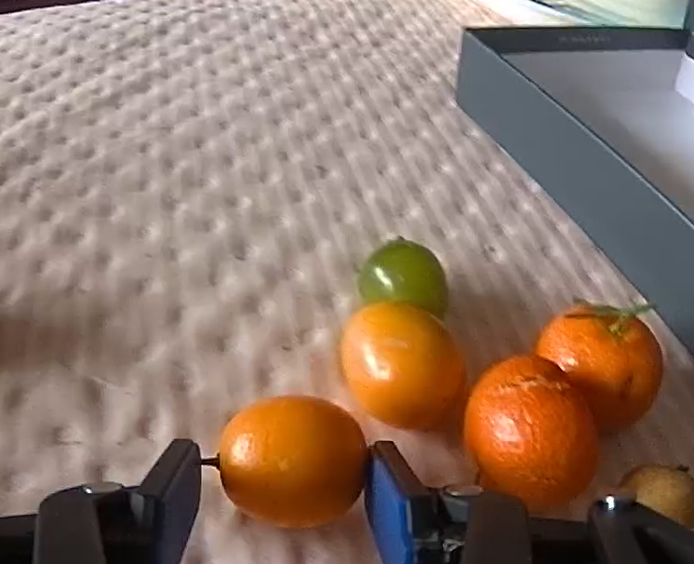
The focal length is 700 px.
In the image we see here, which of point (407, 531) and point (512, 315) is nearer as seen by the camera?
point (407, 531)

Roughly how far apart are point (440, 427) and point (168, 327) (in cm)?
8.9

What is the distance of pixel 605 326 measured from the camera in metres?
0.19

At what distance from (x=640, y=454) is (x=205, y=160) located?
0.20 meters

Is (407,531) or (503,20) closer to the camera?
(407,531)

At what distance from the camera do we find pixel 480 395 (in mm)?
165

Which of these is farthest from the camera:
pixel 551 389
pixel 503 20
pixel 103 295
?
pixel 503 20

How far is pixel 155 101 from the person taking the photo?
32.2cm

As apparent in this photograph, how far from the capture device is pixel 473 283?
24.1cm

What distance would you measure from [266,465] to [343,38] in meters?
0.32

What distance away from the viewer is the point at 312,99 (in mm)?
334

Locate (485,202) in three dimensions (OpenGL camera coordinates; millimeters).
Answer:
(57, 32, -280)

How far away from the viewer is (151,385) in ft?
0.64

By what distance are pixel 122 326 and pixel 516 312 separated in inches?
5.12

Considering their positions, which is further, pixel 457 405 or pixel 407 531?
pixel 457 405

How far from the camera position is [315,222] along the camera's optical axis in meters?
0.26

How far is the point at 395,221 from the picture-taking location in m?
0.26

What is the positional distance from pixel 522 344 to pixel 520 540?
13.7 cm

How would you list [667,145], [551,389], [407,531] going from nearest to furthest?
[407,531]
[551,389]
[667,145]

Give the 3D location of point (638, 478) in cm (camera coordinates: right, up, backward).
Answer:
(7.7, -5.0, -16.5)

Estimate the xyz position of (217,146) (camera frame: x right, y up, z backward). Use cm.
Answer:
(-5.6, 5.9, -29.4)

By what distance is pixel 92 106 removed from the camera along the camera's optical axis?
1.034 feet

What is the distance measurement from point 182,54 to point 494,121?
0.18m
